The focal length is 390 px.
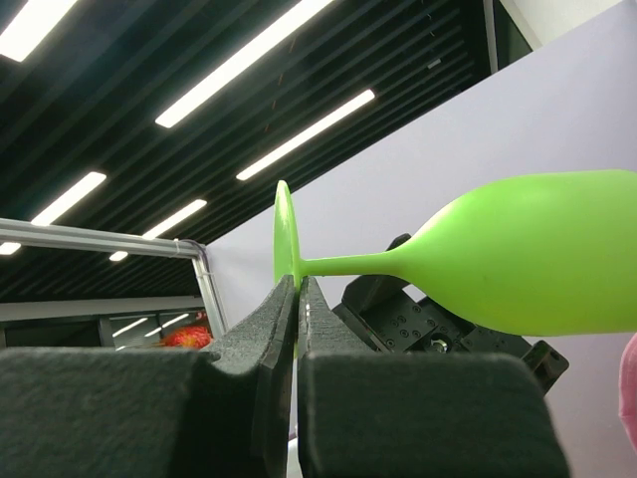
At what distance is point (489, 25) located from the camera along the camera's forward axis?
2134 mm

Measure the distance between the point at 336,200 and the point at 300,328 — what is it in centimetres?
75.7

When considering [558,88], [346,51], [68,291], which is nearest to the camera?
[558,88]

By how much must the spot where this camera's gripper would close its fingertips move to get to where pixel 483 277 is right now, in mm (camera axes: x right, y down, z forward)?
(70, -4, -2)

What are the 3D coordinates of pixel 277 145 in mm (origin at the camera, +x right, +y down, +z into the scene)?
(-277, -652, 2789)

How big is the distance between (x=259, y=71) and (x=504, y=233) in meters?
2.15

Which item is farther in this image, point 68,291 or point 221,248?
point 68,291

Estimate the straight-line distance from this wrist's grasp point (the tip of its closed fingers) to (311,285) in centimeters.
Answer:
1.4

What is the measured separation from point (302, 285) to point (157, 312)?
4.80 m

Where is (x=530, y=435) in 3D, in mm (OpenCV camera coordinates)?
(17, 15, 30)

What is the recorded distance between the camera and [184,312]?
4700 mm

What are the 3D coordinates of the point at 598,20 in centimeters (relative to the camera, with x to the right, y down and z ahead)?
(48.4, -37.0, 65.7)

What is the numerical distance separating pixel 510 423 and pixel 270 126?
2.67 metres

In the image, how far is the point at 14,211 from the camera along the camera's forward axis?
7.801ft

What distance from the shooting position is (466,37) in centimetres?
245.8

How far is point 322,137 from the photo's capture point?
2950 millimetres

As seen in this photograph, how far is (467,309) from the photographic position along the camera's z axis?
157 millimetres

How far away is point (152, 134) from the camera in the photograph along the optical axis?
2.21 meters

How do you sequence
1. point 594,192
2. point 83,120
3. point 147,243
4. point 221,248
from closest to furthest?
point 594,192
point 147,243
point 221,248
point 83,120

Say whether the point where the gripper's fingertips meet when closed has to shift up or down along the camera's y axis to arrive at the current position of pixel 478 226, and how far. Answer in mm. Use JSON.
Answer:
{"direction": "up", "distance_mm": 23}

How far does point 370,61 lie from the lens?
2360 mm

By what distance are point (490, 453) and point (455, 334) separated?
0.30 metres

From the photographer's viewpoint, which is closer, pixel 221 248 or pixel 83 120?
pixel 221 248

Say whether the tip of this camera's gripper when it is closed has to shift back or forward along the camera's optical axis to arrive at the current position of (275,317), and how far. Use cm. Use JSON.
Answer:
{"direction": "back", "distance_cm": 4.7}

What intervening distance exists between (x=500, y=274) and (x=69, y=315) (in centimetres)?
462.8

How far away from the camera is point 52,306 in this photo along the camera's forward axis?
3.82 meters

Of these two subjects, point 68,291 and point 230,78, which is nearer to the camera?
point 230,78
